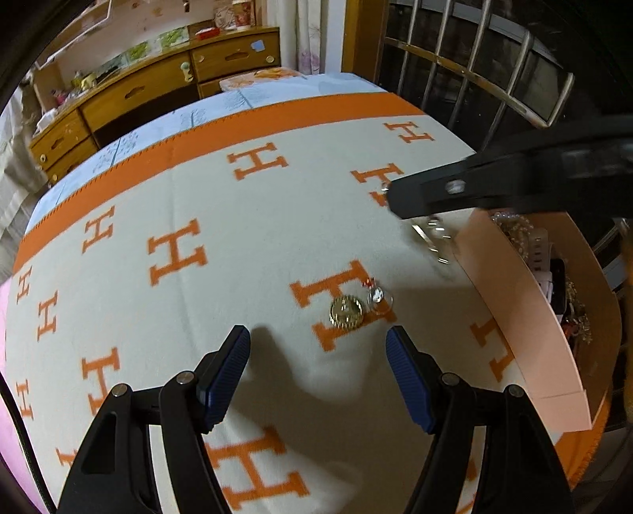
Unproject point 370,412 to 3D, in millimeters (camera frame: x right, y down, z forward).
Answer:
(28, 74, 107)

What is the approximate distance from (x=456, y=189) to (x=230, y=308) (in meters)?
0.13

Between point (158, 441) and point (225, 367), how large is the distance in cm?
8.3

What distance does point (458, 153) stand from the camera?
0.720 ft

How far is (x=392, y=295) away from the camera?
5.47 inches

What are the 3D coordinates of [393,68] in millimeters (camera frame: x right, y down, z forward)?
(249, -638, 552)

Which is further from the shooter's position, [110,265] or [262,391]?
[110,265]

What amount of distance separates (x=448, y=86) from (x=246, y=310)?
0.69m

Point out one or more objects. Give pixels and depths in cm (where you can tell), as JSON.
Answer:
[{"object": "pink box", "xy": [526, 316]}, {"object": "small clear ring", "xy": [379, 297]}, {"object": "round gold brooch", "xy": [346, 312], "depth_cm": 13.3}, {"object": "cream blanket", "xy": [245, 221], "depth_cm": 16.4}]

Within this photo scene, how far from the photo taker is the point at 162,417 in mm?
52

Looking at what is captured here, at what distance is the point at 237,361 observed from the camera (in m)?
0.10

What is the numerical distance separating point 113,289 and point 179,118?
26.6 centimetres

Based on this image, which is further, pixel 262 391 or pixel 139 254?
pixel 139 254

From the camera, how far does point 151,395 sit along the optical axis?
6.7 centimetres

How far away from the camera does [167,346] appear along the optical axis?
12.0 centimetres

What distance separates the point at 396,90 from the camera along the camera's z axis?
603 mm

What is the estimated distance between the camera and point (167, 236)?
0.517 feet

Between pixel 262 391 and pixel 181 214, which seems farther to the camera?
pixel 181 214
